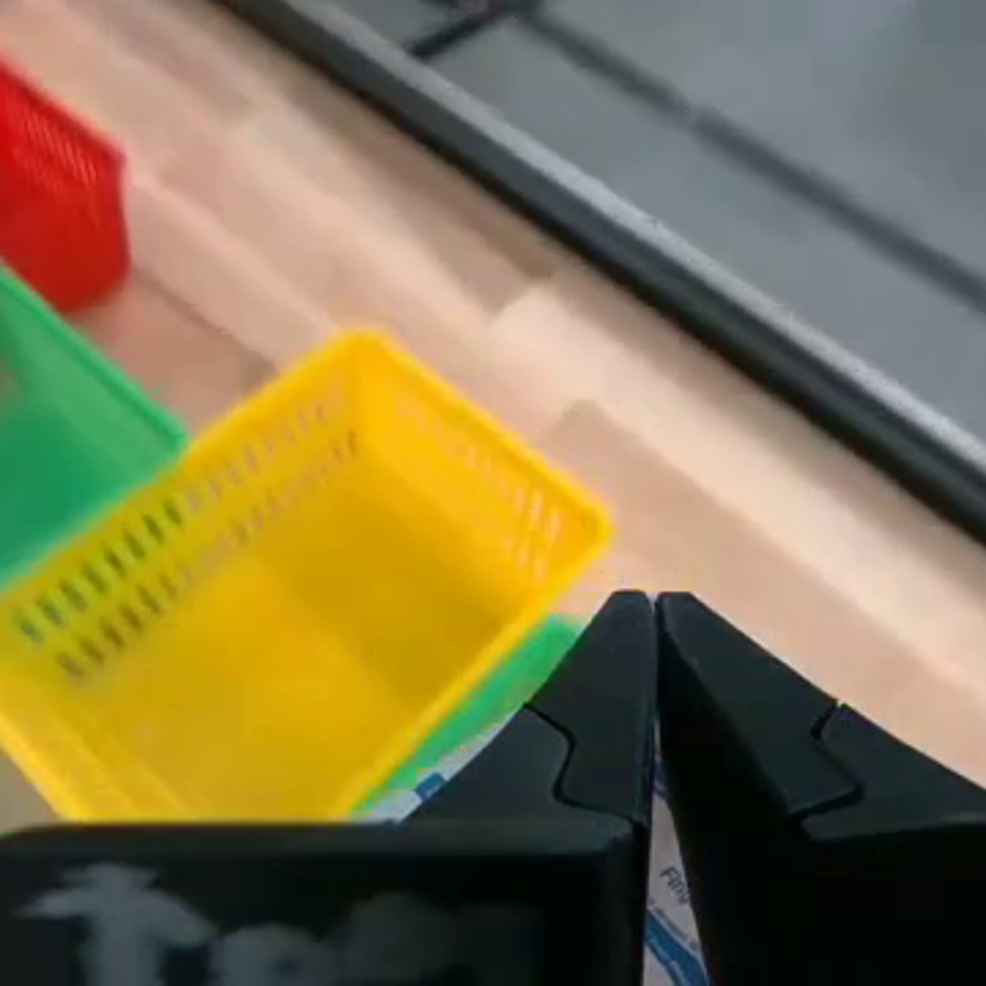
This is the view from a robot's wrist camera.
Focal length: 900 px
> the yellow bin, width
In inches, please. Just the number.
6.1
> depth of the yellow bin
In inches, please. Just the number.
11.4
